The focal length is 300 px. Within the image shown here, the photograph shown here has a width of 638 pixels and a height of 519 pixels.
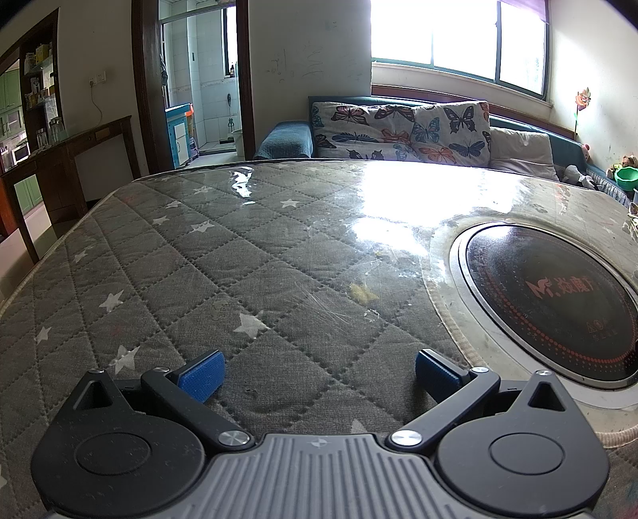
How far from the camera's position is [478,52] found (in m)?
2.00

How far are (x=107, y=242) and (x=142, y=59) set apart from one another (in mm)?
2270

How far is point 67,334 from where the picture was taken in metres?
0.18

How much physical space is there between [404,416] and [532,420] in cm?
9.7

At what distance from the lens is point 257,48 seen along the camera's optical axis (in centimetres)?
151.0

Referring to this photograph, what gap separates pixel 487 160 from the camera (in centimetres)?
166.2

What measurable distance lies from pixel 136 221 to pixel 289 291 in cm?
26.1

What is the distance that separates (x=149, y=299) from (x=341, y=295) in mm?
158

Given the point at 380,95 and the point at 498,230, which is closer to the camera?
the point at 498,230

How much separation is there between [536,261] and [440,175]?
0.827 feet

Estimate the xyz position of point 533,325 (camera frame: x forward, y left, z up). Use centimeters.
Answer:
(19.3, -16.8, -3.2)

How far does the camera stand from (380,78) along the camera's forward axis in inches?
85.82

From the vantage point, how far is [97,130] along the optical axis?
4.496ft

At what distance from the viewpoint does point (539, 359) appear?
167mm

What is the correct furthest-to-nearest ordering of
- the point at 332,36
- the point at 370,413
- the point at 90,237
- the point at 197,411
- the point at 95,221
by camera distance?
the point at 332,36, the point at 95,221, the point at 90,237, the point at 370,413, the point at 197,411

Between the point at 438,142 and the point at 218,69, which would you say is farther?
the point at 218,69

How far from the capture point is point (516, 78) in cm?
211.1

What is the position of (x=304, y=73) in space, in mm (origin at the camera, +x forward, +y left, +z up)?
(1635, 115, 1420)

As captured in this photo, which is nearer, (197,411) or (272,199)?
(197,411)

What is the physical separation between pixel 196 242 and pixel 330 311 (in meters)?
0.17

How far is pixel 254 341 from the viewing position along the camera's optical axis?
0.19 m

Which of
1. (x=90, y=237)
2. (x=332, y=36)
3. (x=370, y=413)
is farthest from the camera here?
(x=332, y=36)

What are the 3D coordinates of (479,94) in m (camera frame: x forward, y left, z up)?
(2.200, -1.555, 1.883)
